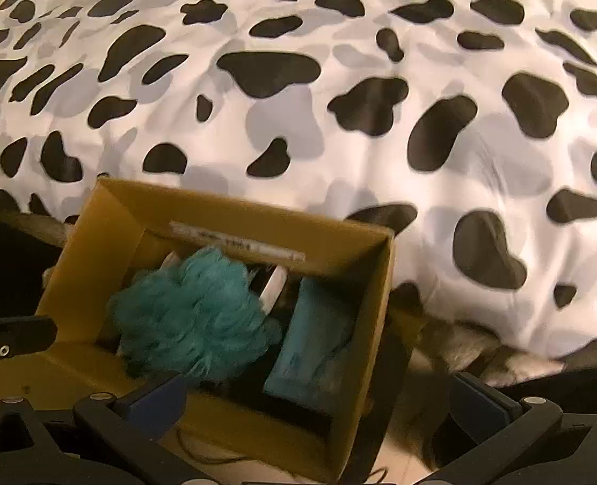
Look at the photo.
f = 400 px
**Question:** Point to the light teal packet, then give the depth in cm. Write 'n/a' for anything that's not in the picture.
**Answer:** [314, 340], 35 cm

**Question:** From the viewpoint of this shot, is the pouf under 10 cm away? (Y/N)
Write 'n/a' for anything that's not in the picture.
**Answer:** N

